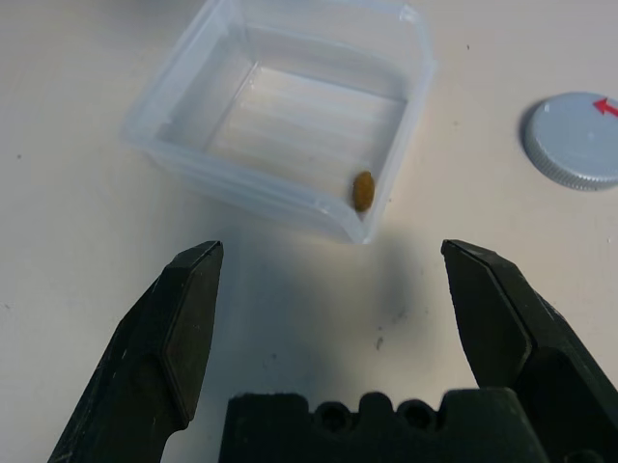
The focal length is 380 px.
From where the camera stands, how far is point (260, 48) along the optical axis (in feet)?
0.626

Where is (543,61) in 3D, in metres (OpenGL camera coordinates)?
(0.107, 0.076, -0.168)

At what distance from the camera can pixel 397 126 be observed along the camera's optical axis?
16.2 cm

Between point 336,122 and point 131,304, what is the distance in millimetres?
111

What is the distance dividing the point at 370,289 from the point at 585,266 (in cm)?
7.3

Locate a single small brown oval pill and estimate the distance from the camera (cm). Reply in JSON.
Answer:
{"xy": [364, 192], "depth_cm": 14.4}

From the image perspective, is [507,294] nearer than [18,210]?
Yes

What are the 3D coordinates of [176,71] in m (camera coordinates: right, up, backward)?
(-0.062, 0.077, -0.183)

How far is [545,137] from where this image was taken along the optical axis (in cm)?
14.3

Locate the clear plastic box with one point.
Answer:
[281, 115]

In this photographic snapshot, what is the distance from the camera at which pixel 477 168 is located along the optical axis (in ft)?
0.486

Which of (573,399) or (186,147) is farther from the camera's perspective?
(186,147)

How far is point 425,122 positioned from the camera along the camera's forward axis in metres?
0.161

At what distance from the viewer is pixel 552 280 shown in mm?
127

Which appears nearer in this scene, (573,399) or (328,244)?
(573,399)

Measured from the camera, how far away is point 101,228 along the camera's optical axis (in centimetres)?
15.9

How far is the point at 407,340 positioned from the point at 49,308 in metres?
0.134

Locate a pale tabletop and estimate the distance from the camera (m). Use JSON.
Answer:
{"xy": [319, 308], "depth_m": 0.133}

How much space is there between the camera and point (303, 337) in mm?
129

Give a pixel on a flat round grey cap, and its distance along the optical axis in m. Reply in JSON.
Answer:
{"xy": [577, 143], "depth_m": 0.142}

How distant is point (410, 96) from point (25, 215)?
0.178 meters
